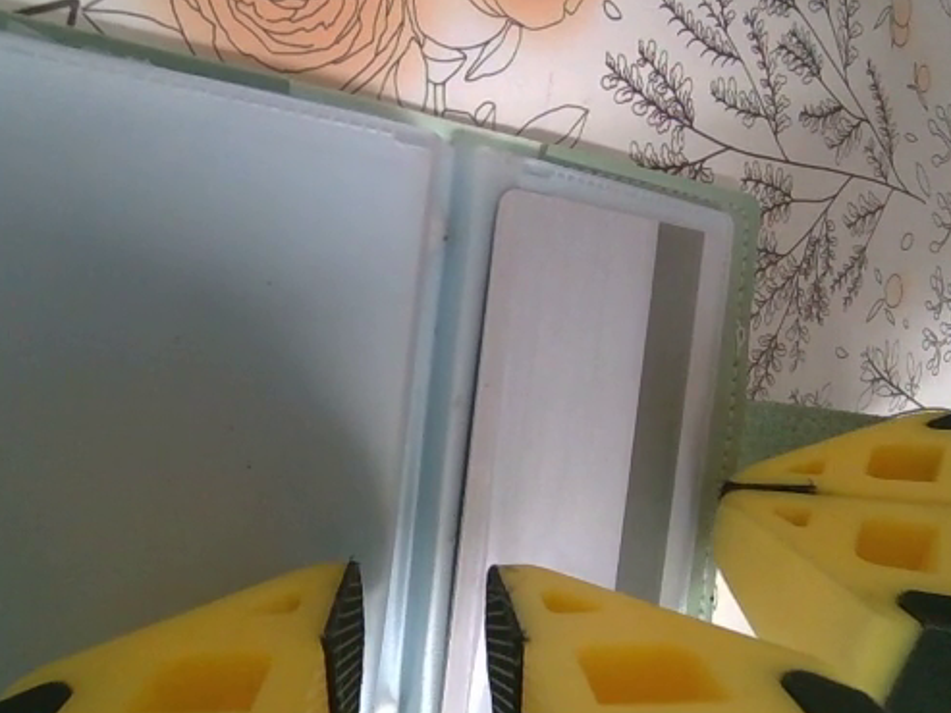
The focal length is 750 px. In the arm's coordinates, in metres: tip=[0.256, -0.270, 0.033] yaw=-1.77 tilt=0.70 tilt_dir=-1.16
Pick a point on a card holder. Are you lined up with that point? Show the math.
Card holder: pixel (176, 401)
Spot straight below the gripper: (370, 563)
Error right in the picture: about -0.027 m
Error up in the picture: about 0.025 m
Picture right, in the arm's axes = (cos(yaw), sin(yaw)) = (cos(-1.77), sin(-1.77)) = (-0.198, -0.980)
Picture up, in the arm's axes = (-sin(yaw), cos(yaw)) = (0.980, -0.198)
Move = error right * picture right + error up * picture up = -0.027 * (-0.198, -0.980) + 0.025 * (0.980, -0.198) = (0.030, 0.022) m
Target = tip + move = (0.256, -0.270) + (0.030, 0.022) = (0.286, -0.248) m
Distance to move = sqrt(0.030^2 + 0.022^2) = 0.037 m
Lined up (within 0.02 m)? 0.037 >= 0.02, so no
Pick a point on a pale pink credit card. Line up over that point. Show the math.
Pale pink credit card: pixel (560, 440)
Spot straight below the gripper: (370, 563)
Error right in the picture: about 0.035 m
Error up in the picture: about 0.012 m
Picture right, in the arm's axes = (cos(yaw), sin(yaw)) = (cos(-1.77), sin(-1.77)) = (-0.198, -0.980)
Picture up, in the arm's axes = (-sin(yaw), cos(yaw)) = (0.980, -0.198)
Move = error right * picture right + error up * picture up = 0.035 * (-0.198, -0.980) + 0.012 * (0.980, -0.198) = (0.005, -0.037) m
Target = tip + move = (0.256, -0.270) + (0.005, -0.037) = (0.261, -0.307) m
Distance to move = sqrt(0.005^2 + (-0.037)^2) = 0.037 m
Lined up already (within 0.02 m)? 0.037 >= 0.02, so no
